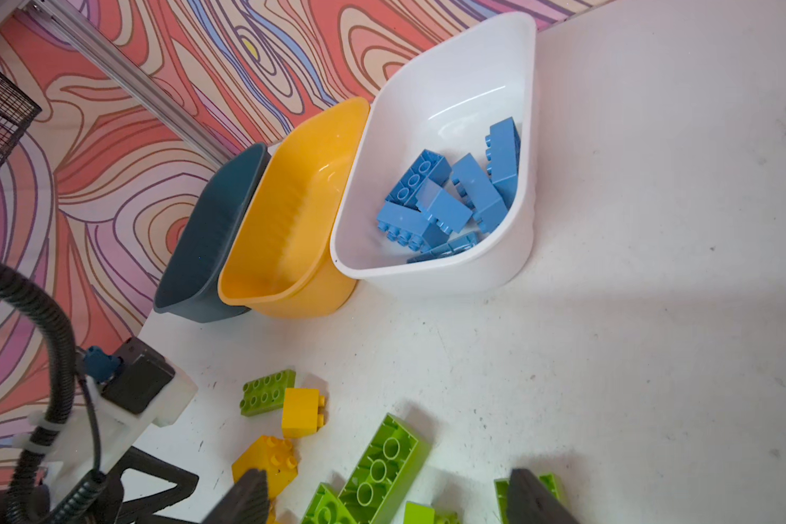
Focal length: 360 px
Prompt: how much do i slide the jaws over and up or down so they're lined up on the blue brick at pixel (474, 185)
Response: Right 78 mm, up 25 mm

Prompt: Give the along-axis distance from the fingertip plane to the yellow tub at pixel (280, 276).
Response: 342 mm

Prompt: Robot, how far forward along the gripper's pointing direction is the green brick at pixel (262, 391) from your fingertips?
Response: 216 mm

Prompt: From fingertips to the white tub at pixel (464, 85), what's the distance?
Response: 381 mm

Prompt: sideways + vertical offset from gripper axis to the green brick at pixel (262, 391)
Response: Left 116 mm, down 164 mm

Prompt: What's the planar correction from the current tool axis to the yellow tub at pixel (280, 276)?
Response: Left 122 mm, down 105 mm

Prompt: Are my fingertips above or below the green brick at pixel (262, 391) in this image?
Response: Below

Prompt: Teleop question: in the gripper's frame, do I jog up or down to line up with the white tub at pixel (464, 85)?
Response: Up

